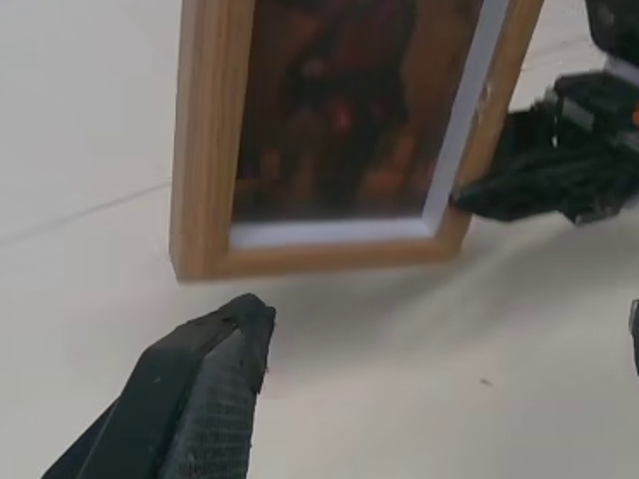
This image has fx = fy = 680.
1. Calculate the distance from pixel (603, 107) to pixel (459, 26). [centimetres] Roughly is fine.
7 cm
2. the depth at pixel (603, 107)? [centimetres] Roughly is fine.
27 cm
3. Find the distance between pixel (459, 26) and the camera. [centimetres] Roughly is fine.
24 cm
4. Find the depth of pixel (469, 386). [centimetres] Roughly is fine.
31 cm
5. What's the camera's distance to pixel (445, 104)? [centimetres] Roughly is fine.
25 cm
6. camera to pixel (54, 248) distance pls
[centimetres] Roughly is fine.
36 cm
